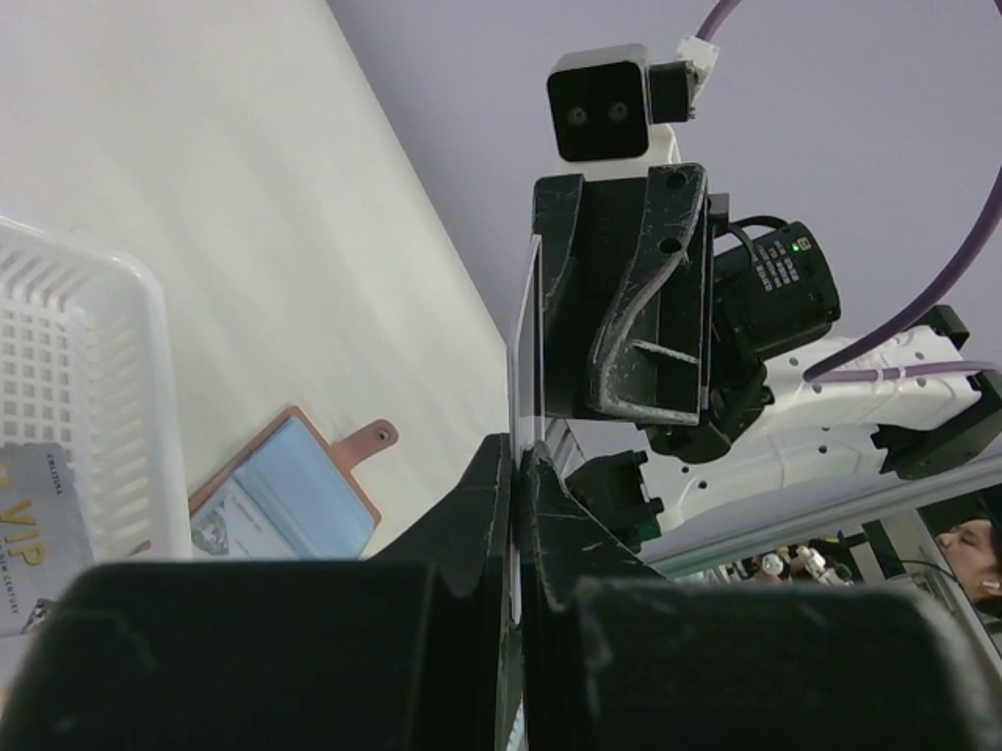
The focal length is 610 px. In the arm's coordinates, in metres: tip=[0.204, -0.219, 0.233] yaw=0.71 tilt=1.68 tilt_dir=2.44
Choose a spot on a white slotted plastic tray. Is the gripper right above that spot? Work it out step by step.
White slotted plastic tray: pixel (85, 348)
Going straight down, the gripper lands at: (33, 679)
Error right in the image ≈ -0.064 m (measured parallel to the ground, though from here the point appears right of the landing spot)
Error up in the image ≈ 0.134 m
Image right, in the arm's axes = (cos(yaw), sin(yaw)) = (cos(0.71), sin(0.71)) = (0.758, 0.652)
Image up, in the arm's axes = (-sin(yaw), cos(yaw)) = (-0.652, 0.758)
Move = error right × image right + error up × image up = -0.064 × (0.758, 0.652) + 0.134 × (-0.652, 0.758) = (-0.136, 0.060) m
New position = tip + move = (0.204, -0.219) + (-0.136, 0.060) = (0.068, -0.159) m
Distance to move = √((-0.136)² + 0.060²) = 0.149 m
Lined up (within 0.02 m)? 0.149 ≥ 0.02, so no
